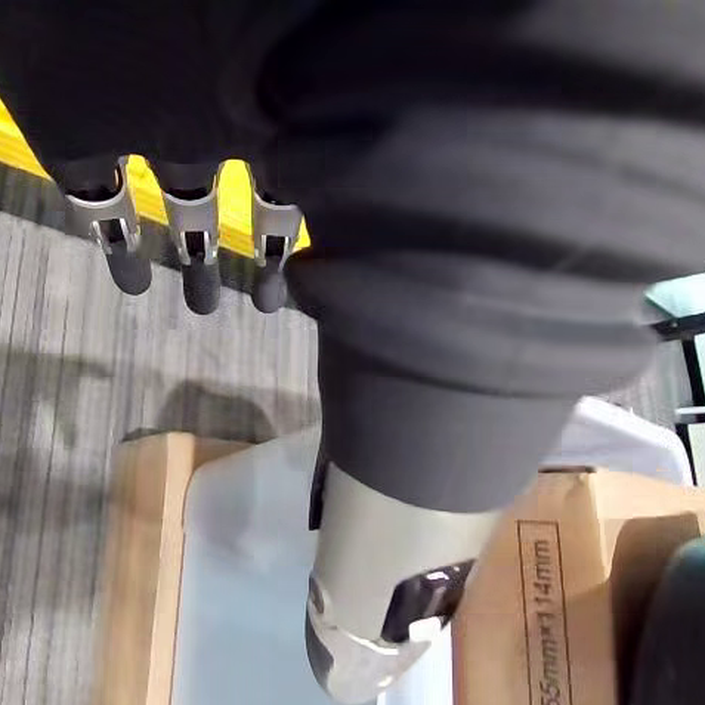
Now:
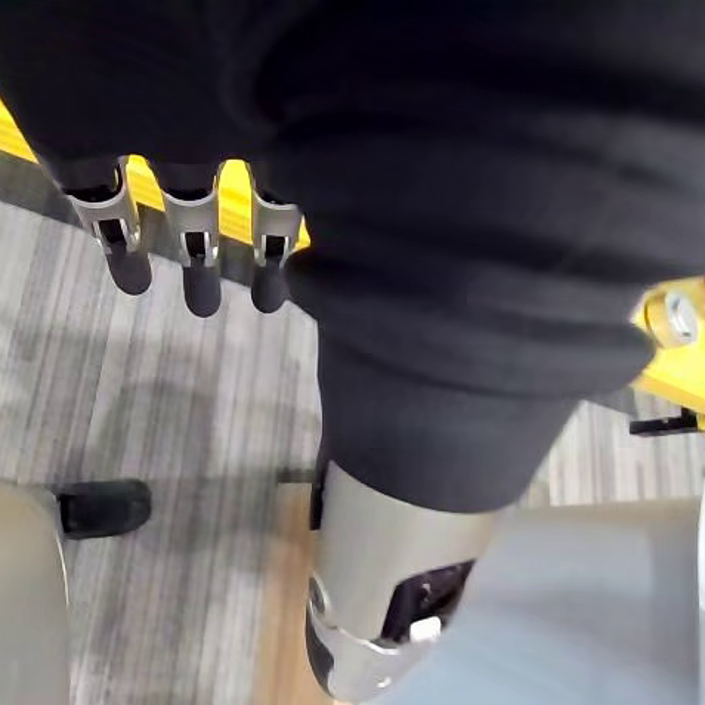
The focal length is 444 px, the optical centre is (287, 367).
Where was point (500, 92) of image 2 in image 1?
on the gripper
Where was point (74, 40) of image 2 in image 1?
on the gripper
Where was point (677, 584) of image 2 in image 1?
hidden
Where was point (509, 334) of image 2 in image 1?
on the gripper
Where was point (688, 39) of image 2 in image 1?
on the gripper
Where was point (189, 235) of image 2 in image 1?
on the gripper
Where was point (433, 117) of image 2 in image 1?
on the gripper
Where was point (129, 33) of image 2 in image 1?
on the gripper
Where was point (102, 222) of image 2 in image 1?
on the gripper
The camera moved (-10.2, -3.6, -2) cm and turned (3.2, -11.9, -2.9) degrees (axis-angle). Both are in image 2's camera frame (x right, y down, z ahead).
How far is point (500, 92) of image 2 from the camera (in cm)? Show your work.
In image 1: it moves with the camera, so can't triangulate
Estimated depth ~ 4.8 cm
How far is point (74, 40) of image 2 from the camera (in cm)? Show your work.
In image 1: it moves with the camera, so can't triangulate
Estimated depth ~ 6.7 cm
